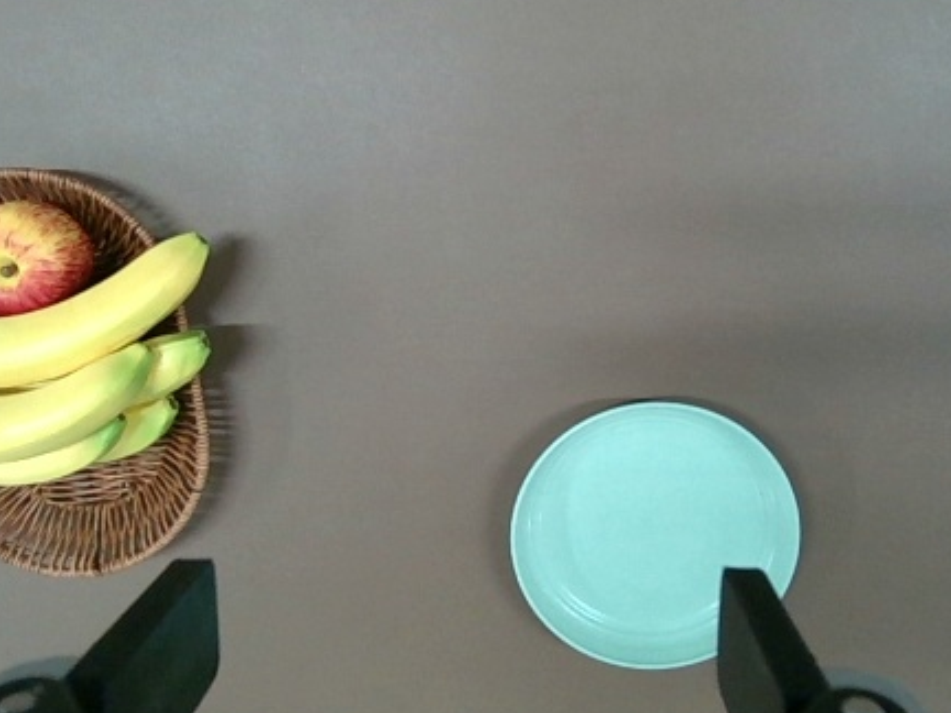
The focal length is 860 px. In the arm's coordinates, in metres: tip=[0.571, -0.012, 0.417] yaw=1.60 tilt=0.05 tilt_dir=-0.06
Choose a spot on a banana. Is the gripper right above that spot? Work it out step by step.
Banana: at (45, 344)
Spot straight below the gripper: (512, 300)
Offset right in the picture: about -0.274 m
Offset up in the picture: about -0.009 m
Picture right, in the arm's axes = (cos(yaw), sin(yaw)) = (cos(1.60), sin(1.60)) = (-0.029, 1.000)
Picture up, in the arm's axes = (-sin(yaw), cos(yaw)) = (-1.000, -0.029)
Move = offset right * picture right + offset up * picture up = -0.274 * (-0.029, 1.000) + (-0.009) * (-1.000, -0.029) = (0.017, -0.274) m
New position = tip + move = (0.571, -0.012) + (0.017, -0.274) = (0.588, -0.286) m
Distance to move = sqrt(0.017^2 + (-0.274)^2) = 0.275 m
Lined up (within 0.02 m)? 0.275 >= 0.02, so no
